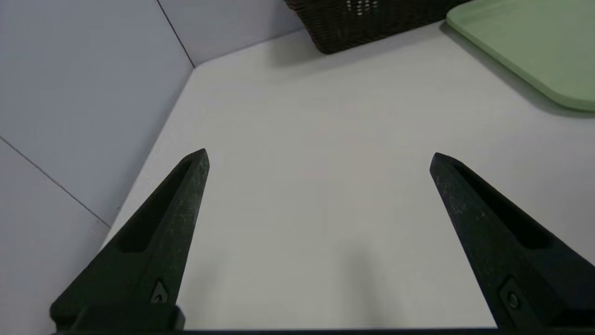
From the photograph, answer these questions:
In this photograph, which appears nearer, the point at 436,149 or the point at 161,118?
the point at 436,149

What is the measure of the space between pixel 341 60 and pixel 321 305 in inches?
13.50

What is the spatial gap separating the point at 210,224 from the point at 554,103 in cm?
31.0

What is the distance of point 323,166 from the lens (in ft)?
0.91

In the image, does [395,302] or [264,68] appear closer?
[395,302]

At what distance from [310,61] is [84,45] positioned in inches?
11.53

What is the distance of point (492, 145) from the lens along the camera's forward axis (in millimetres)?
235

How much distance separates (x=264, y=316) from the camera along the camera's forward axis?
19.2cm

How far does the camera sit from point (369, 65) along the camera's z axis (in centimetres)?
39.2

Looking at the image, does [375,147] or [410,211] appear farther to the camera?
[375,147]

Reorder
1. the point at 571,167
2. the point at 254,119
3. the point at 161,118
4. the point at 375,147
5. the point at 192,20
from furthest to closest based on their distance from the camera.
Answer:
the point at 192,20
the point at 161,118
the point at 254,119
the point at 375,147
the point at 571,167

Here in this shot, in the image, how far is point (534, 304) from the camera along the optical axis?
69mm

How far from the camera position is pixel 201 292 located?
0.22 m

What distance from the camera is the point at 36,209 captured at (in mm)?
257

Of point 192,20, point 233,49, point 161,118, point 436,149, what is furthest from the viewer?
point 233,49

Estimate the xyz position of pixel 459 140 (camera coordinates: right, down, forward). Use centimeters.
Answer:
(13.6, -2.4, 25.0)

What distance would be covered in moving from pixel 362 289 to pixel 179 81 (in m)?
0.51

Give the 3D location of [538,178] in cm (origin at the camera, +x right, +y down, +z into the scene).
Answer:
(16.5, 0.6, 20.2)

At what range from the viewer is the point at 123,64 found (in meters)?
0.41

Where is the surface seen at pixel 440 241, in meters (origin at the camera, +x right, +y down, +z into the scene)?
(0.093, 0.047, 0.192)

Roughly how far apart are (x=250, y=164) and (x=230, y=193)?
40mm

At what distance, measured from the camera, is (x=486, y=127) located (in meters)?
0.25

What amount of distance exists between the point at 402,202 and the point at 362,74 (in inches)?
8.43
